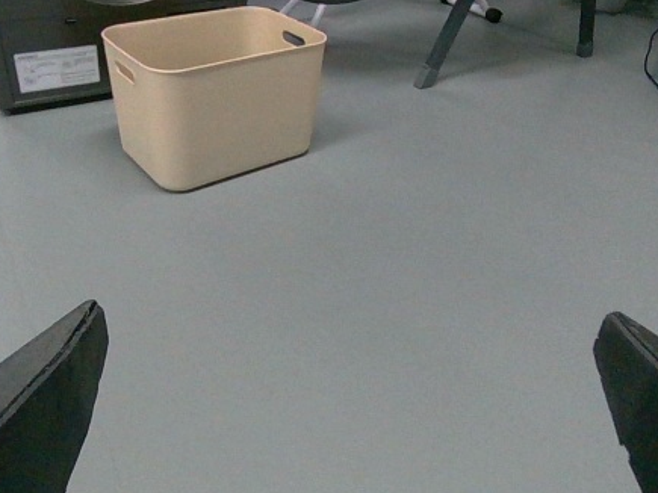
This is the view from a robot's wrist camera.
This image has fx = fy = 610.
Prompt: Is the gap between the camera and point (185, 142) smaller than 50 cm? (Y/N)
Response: N

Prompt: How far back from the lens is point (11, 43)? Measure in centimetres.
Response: Somewhere near 121.3 cm.

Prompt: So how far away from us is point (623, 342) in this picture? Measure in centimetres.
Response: Close to 9.6 cm.

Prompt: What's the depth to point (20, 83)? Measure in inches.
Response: Close to 49.8 in.

